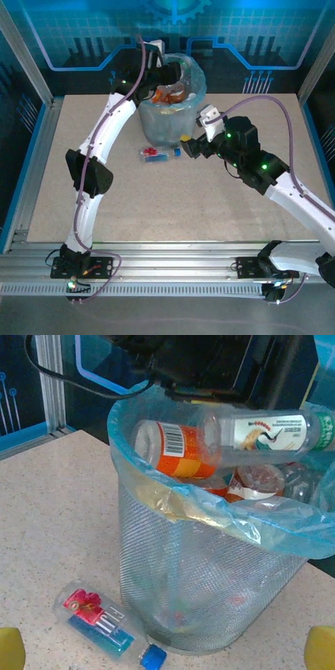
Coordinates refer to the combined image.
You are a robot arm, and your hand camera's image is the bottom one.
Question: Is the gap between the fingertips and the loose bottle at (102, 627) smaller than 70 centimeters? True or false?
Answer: true

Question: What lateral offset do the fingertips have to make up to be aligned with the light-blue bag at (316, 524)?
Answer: Just about 10.8 centimeters to the right.

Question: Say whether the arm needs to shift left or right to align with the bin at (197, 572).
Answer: From what I can see, right.

